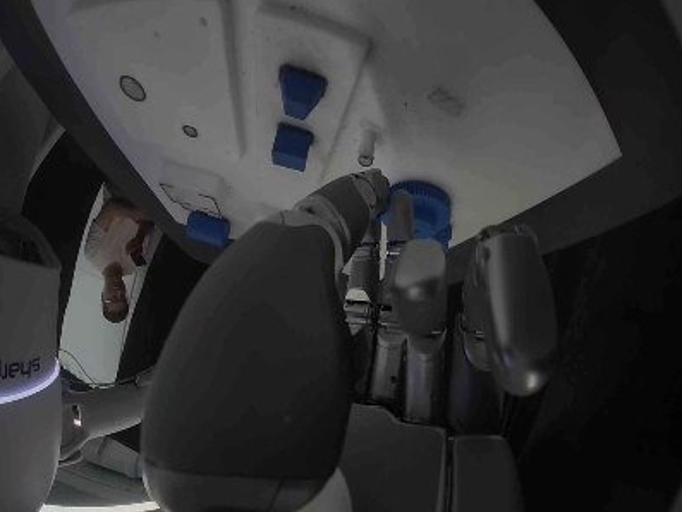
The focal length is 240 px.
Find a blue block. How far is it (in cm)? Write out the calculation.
Position in the image: (301, 91)
Opposite edges: (291, 117), (305, 71)
Apparent span = sqrt((305 - 291)^2 + (117 - 71)^2) = 48 px
Physical span ≈ 2.1 cm
Depth = focal length * physical span / apparent span = 240 * 2.1 / 48 = 10.5 cm
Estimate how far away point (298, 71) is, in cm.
10.4
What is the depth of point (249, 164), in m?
0.201
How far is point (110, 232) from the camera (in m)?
1.097
